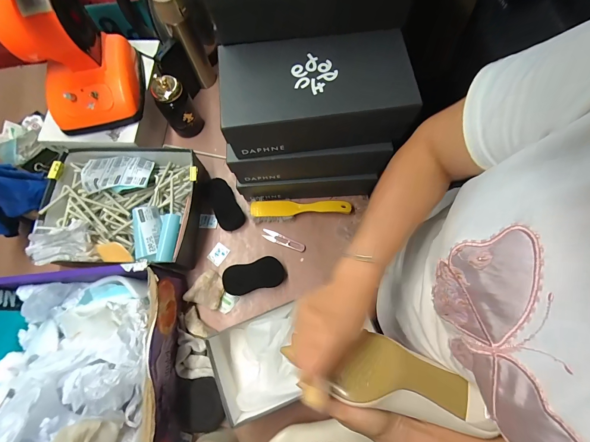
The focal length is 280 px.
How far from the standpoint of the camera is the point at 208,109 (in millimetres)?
735

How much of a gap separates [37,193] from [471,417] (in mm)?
835

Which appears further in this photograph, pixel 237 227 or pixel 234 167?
pixel 237 227

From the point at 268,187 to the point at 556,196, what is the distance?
487mm

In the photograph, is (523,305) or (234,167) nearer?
(523,305)

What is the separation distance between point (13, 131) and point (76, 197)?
0.26m

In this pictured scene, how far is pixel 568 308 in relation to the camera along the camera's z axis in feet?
0.60

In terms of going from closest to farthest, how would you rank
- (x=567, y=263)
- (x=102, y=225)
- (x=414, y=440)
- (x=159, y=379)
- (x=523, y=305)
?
(x=567, y=263) < (x=523, y=305) < (x=414, y=440) < (x=159, y=379) < (x=102, y=225)

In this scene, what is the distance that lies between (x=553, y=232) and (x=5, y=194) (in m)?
0.83

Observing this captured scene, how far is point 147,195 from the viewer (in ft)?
2.10

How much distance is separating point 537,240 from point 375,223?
6.09 inches

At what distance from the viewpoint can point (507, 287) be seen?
215mm

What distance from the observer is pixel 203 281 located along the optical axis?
0.60m

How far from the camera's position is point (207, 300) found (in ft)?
1.96

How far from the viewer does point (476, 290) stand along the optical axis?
0.24m

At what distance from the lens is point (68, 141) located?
0.62 meters

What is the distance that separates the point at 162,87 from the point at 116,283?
41.3cm

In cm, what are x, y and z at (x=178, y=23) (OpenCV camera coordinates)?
(-25.4, -42.9, 61.1)

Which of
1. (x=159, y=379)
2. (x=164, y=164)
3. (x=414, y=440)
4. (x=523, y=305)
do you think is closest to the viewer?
(x=523, y=305)

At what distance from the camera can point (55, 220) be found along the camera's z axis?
2.069ft

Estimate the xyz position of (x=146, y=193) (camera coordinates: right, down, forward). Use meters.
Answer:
(-0.339, -0.063, 0.643)

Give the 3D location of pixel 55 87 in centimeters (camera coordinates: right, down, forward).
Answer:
(-49.1, -27.4, 57.6)

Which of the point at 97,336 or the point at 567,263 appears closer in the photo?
the point at 567,263
